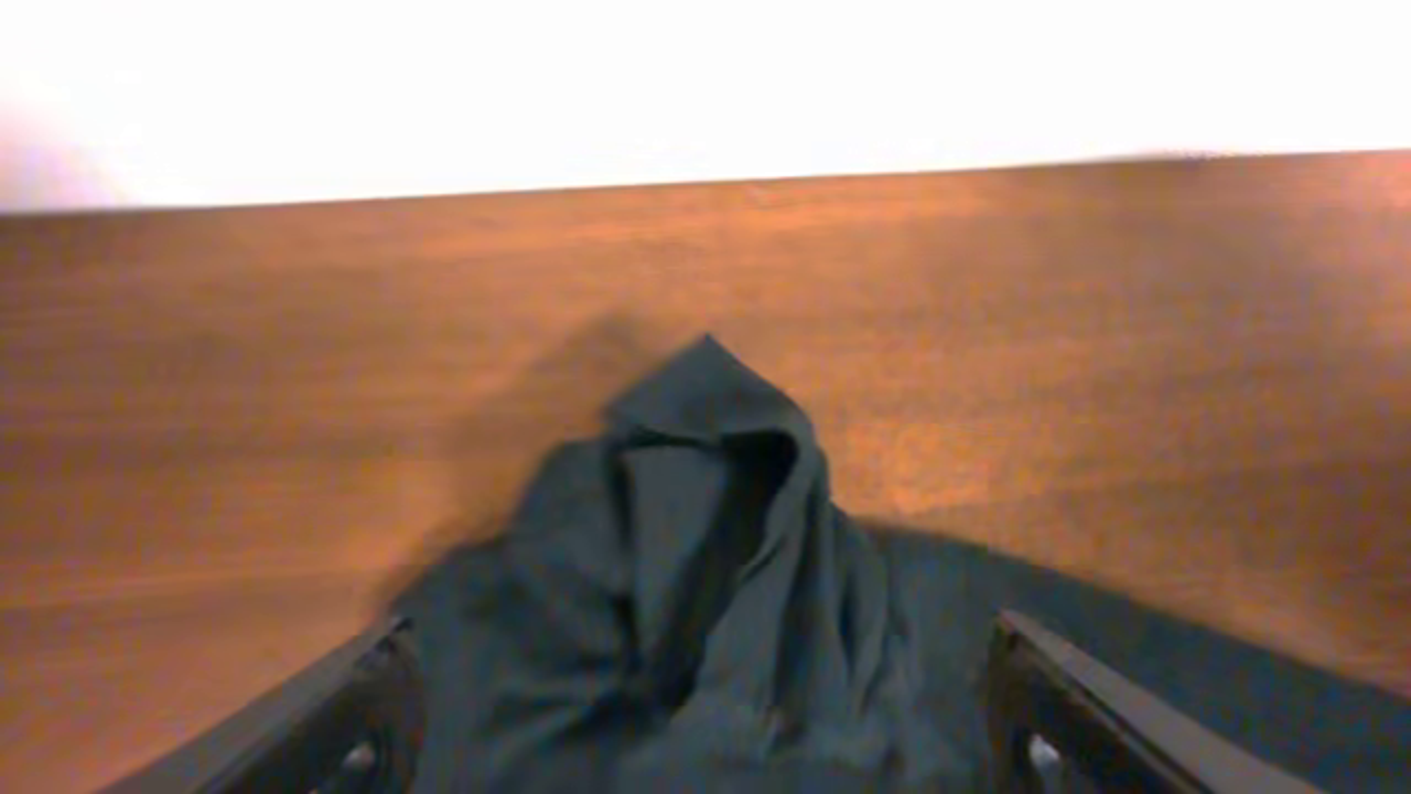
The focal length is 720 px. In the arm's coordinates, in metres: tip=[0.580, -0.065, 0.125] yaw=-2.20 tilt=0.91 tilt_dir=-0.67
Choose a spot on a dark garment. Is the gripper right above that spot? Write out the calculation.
Dark garment: at (693, 640)
Spot straight below the gripper: (676, 702)
Offset right in the image ≈ 0.004 m
Offset up in the image ≈ 0.017 m
Image right, in the arm's axes = (cos(yaw), sin(yaw)) = (cos(-2.20), sin(-2.20)) = (-0.589, -0.808)
Image up, in the arm's axes = (-sin(yaw), cos(yaw)) = (0.808, -0.589)
Move = offset right × image right + offset up × image up = 0.004 × (-0.589, -0.808) + 0.017 × (0.808, -0.589) = (0.011, -0.013) m
Target = tip + move = (0.580, -0.065) + (0.011, -0.013) = (0.591, -0.078) m
Length of the move = √(0.011² + (-0.013)²) = 0.017 m
Lined up (within 0.02 m)? 0.017 < 0.02, so yes
